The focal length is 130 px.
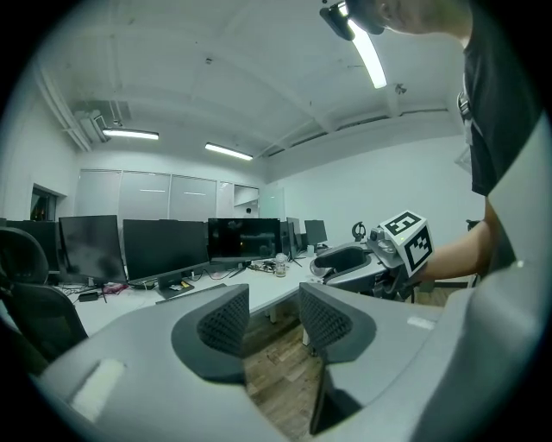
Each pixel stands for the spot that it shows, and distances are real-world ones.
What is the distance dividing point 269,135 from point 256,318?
13.280ft

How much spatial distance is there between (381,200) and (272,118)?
9.718 ft

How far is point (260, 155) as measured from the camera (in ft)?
14.140

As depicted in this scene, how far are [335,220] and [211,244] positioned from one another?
2559mm

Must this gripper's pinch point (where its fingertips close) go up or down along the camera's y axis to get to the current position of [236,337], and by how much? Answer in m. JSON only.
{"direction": "down", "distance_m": 0.056}

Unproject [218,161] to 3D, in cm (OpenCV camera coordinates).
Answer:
(-162.0, -164.9, 335.6)

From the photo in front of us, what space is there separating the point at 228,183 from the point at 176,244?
10.527ft

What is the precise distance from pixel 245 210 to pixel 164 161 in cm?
257.1

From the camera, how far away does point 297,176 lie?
137.67 inches

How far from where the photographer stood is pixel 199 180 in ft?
9.946

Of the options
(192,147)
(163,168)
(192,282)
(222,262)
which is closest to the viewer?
(192,282)

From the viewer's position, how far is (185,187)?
2804 mm

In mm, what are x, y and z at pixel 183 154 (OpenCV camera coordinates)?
(-2355, -1656, 2713)

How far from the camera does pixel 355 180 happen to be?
96.50 inches

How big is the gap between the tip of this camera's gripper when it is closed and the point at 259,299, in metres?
0.665

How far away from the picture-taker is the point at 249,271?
1.073 metres

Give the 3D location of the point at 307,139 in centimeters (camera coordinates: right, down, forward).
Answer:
(91.7, -231.5, 334.6)

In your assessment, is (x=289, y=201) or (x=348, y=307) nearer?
(x=348, y=307)

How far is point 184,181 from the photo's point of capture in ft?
9.098

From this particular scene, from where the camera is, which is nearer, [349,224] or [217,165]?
[349,224]

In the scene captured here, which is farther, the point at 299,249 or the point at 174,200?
the point at 174,200

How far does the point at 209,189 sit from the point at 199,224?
9.001 ft

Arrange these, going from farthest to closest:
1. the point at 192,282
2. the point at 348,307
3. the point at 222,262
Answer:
the point at 222,262 > the point at 192,282 > the point at 348,307

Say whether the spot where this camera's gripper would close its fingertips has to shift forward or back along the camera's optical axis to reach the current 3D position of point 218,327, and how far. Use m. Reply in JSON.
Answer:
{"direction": "back", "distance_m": 0.035}

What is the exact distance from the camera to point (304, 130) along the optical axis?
3117mm

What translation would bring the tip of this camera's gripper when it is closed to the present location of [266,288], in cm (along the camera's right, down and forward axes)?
(-6.8, 38.4, 65.6)

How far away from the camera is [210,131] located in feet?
9.656
